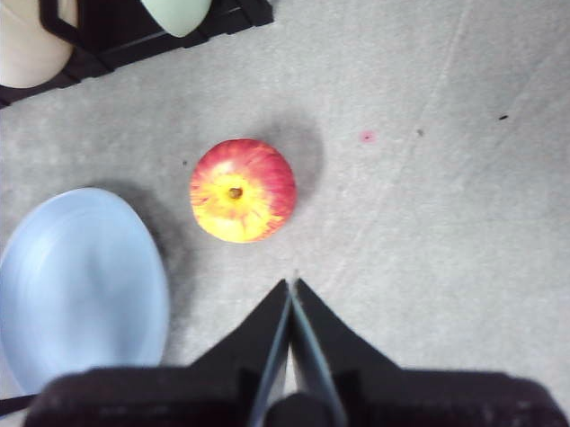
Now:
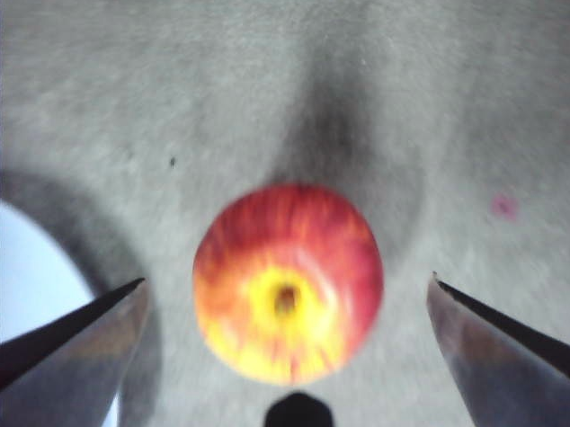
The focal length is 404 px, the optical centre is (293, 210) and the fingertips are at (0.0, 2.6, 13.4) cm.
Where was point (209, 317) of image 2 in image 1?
[196, 205]
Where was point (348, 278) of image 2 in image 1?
[262, 170]
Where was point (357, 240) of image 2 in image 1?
[265, 152]
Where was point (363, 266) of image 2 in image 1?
[270, 164]
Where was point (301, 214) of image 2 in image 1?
[233, 145]
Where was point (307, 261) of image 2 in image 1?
[240, 166]
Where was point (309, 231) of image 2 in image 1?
[238, 151]
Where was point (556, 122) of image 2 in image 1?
[384, 83]
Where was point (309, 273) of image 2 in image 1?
[243, 174]
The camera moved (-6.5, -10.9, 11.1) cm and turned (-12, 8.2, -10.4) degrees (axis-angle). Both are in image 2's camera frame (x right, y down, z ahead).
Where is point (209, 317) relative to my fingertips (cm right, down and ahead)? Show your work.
Match in image 1: (196, 205)
Lens distortion: small
With the camera's turn undone = (196, 205) rotated by (12, -8.2, 10.4) degrees = (139, 92)
Disparity in y = 92 - 317 = -225 px
Pixels from centre = 92 - 210 = -118 px
Depth = (focal length × move down - pixels from centre × move ahead) / disparity = (404 × (-10.9) - (-118) × 11.1) / (-225) = (-4403.6 - (-1309.8)) / (-225) = -3093.8 / (-225) = 13.8 cm
Right of the camera = (x - centre x) × depth / focal length = (209 - 293) × 13.8 / 404 = -2.9 cm
Down from the camera = (y - centre y) × depth / focal length = (317 - 210) × 13.8 / 404 = 3.7 cm
From the fingertips = (right, down, depth) - fingertips = (-2.9, 3.7, 13.8) - (0.0, 2.6, 13.4) = (-2.9, 1.1, 0.4) cm
Between the fingers? maybe
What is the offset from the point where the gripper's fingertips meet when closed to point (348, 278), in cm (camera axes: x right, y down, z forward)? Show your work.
Match in image 1: (262, 170)
Lens distortion: small
With the camera's turn undone = (262, 170) rotated by (12, -8.2, 10.4) degrees = (216, 69)
Disparity in y = 69 - 278 = -209 px
Pixels from centre = 69 - 210 = -141 px
Depth = (focal length × move down - pixels from centre × move ahead) / disparity = (404 × (-10.9) - (-141) × 11.1) / (-209) = (-4403.6 - (-1565.1)) / (-209) = -2838.5 / (-209) = 13.6 cm
Right of the camera = (x - centre x) × depth / focal length = (348 - 293) × 13.6 / 404 = 1.9 cm
Down from the camera = (y - centre y) × depth / focal length = (278 - 210) × 13.6 / 404 = 2.3 cm
From the fingertips = (right, down, depth) - fingertips = (1.9, 2.3, 13.6) - (0.0, 2.6, 13.4) = (1.9, -0.3, 0.2) cm
Between the fingers? yes
